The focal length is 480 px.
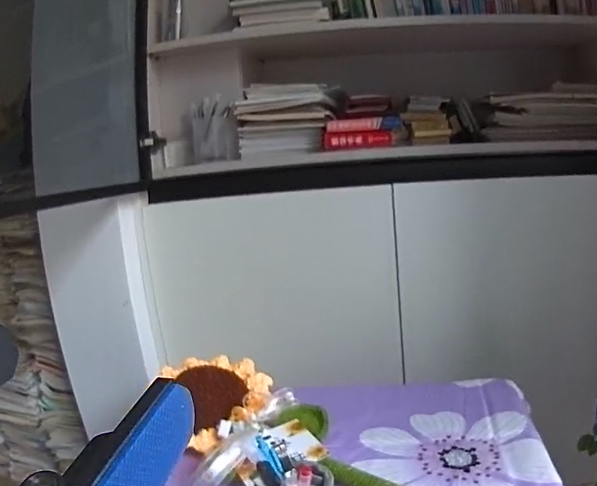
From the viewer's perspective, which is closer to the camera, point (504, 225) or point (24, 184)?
point (24, 184)

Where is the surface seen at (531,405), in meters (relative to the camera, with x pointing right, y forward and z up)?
(0.489, 0.914, -0.356)

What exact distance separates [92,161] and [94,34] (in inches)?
9.36

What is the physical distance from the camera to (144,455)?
94 mm

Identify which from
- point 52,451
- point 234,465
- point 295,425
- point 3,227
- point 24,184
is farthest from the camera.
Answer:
point 52,451

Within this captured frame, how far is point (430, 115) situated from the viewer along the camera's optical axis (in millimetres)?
981

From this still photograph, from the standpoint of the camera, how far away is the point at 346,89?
3.826 ft

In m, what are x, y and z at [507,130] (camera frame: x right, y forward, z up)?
(0.441, 0.947, 0.243)

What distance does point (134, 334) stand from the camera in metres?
0.97

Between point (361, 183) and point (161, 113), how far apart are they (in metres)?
0.47

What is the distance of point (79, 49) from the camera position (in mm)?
762

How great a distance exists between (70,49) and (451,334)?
89.8cm

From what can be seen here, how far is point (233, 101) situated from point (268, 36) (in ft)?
0.52

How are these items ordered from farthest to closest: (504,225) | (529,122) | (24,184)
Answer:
(529,122) > (504,225) > (24,184)

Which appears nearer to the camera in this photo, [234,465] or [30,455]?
[234,465]

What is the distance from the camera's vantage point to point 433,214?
88.1 cm

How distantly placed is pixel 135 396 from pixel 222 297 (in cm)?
30.7

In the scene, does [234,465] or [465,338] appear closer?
[234,465]

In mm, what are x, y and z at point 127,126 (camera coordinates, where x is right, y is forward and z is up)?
(-355, 927, 230)

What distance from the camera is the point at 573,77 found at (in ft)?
3.40

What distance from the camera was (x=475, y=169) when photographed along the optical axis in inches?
34.22

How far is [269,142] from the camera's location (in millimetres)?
973

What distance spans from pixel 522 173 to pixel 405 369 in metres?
0.46
